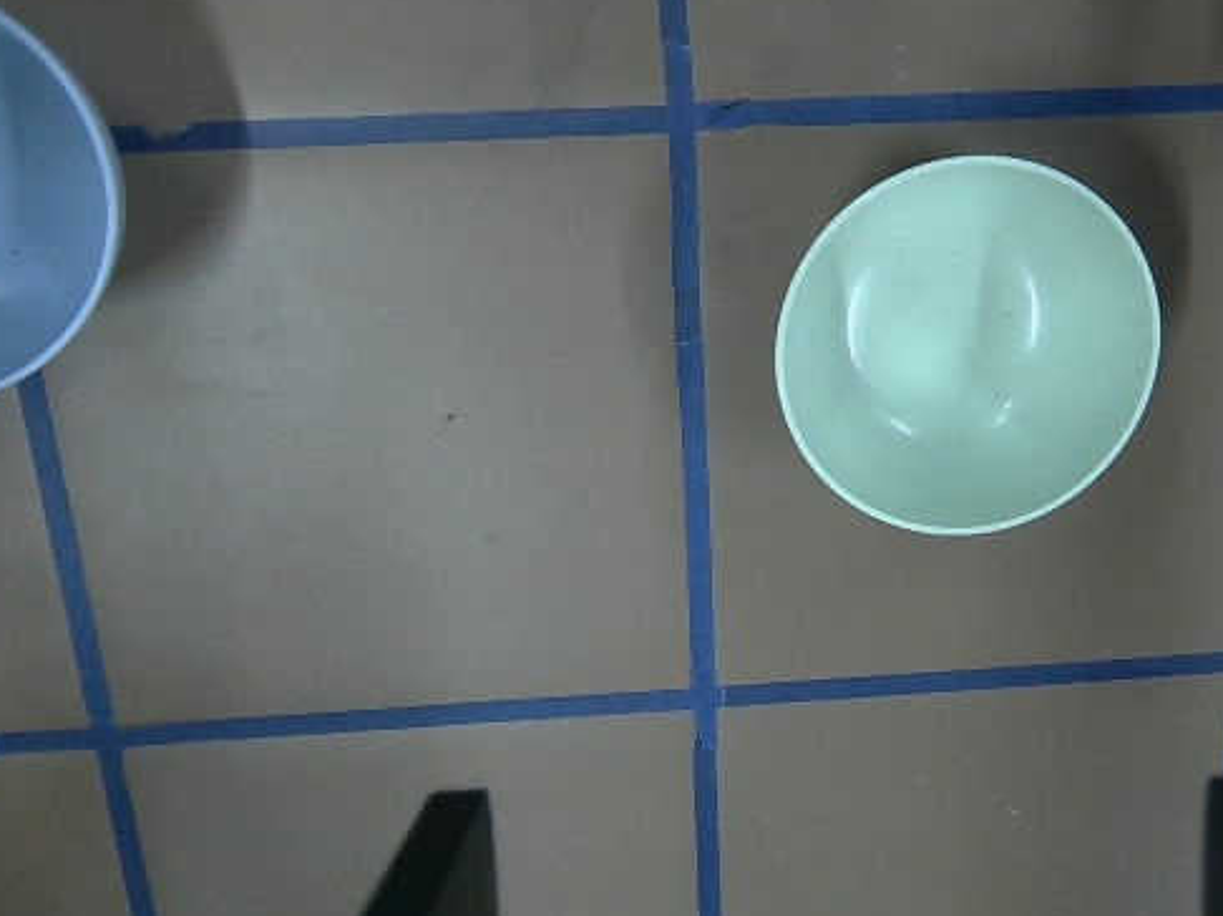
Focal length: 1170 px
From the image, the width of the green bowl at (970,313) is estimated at 13.5 centimeters.
